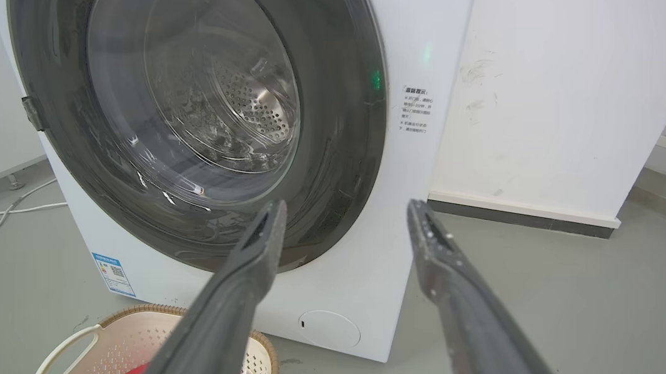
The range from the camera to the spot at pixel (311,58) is 29 cm.
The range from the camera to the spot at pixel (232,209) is 45 cm.
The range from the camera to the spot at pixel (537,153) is 87 cm.
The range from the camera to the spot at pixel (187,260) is 49 cm.
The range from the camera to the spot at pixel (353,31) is 26 cm.
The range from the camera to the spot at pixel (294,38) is 29 cm.
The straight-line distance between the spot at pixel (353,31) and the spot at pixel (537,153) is 84 cm.
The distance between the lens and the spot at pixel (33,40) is 37 cm.
